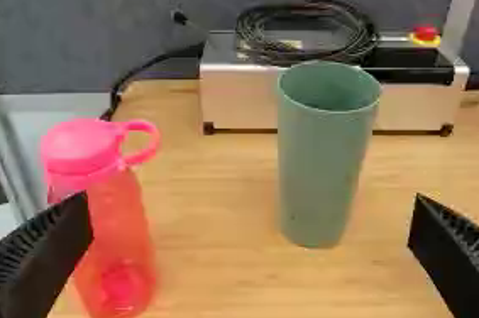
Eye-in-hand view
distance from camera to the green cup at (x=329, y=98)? 38.6 cm
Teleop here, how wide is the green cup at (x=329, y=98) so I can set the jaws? 7.0 cm
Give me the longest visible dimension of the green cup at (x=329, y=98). 17.4 cm
